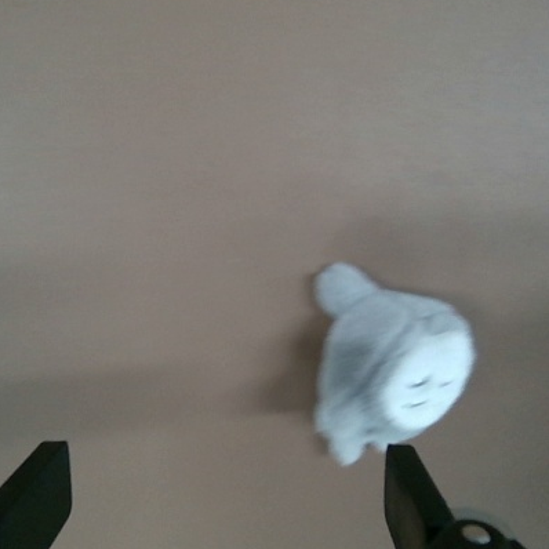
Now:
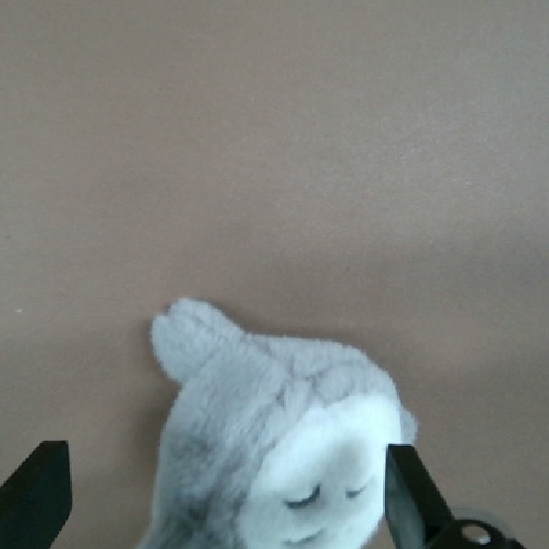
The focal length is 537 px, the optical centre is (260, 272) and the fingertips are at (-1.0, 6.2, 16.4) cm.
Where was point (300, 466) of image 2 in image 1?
[416, 366]
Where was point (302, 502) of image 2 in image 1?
[416, 385]
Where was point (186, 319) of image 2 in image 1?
[341, 276]
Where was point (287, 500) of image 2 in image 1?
[408, 383]
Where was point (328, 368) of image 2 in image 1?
[434, 314]
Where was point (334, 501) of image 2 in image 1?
[434, 387]
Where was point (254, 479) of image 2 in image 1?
[391, 370]
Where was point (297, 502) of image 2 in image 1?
[413, 385]
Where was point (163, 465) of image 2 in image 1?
[332, 360]
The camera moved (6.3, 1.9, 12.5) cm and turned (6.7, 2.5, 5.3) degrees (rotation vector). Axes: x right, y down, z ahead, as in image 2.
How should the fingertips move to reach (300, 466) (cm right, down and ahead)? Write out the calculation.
Same point in image 1: (416, 366)
Lens distortion: small
With the camera's turn undone = (416, 366) rotated by (-6.7, -2.5, -5.3) degrees = (406, 417)
Shift in x = 406 - 300 = 106 px
Pixels from centre = 406 - 260 = 146 px
Depth = (focal length * move right - pixels from centre * move ahead) / shift = (537 * 6.3 - 146 * 12.5) / 106 = (3383.1 - 1825) / 106 = 1558.1 / 106 = 14.7 cm
Right of the camera = (x - centre x) * depth / focal length = (300 - 260) * 14.7 / 537 = 1.1 cm
Down from the camera = (y - centre y) * depth / focal length = (466 - 272) * 14.7 / 537 = 5.3 cm
Offset = (right, down, depth) - fingertips = (1.1, 5.3, 14.7) - (-1.0, 6.2, 16.4) = (2.1, -0.9, -1.7) cm
Would closing now pinch that exact spot? maybe
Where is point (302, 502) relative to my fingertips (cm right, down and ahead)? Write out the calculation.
Same point in image 1: (416, 385)
Lens distortion: small
With the camera's turn undone = (416, 385) rotated by (-6.7, -2.5, -5.3) degrees = (408, 436)
Shift in x = 408 - 302 = 106 px
Pixels from centre = 408 - 260 = 148 px
Depth = (focal length * move right - pixels from centre * move ahead) / shift = (537 * 6.3 - 148 * 12.5) / 106 = (3383.1 - 1850) / 106 = 1533.1 / 106 = 14.5 cm
Right of the camera = (x - centre x) * depth / focal length = (302 - 260) * 14.5 / 537 = 1.1 cm
Down from the camera = (y - centre y) * depth / focal length = (502 - 272) * 14.5 / 537 = 6.2 cm
Offset = (right, down, depth) - fingertips = (1.1, 6.2, 14.5) - (-1.0, 6.2, 16.4) = (2.1, 0.0, -1.9) cm
Would closing now pinch that exact spot? maybe
